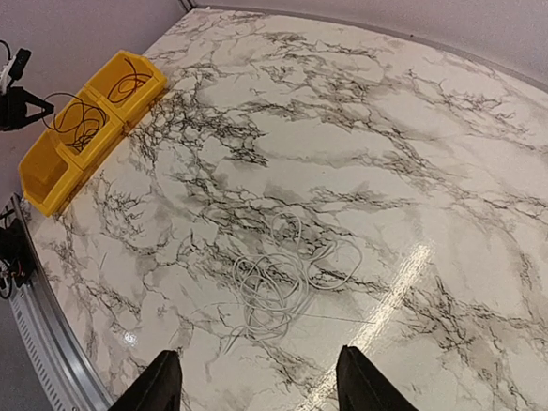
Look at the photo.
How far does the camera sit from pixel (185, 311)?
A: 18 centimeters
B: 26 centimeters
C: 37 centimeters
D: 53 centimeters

C

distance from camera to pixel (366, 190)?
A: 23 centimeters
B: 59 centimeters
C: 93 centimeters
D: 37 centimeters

D

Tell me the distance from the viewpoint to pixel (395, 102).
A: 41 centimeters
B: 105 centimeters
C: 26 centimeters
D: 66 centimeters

A

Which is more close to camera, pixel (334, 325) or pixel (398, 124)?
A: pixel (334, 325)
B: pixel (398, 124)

A

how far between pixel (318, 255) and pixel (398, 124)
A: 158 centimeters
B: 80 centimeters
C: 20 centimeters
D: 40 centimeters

C

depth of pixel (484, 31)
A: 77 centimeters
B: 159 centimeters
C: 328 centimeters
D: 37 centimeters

D

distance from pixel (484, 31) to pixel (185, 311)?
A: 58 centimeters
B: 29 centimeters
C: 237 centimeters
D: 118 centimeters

A

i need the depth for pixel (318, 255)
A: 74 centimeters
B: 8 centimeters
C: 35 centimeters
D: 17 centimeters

C

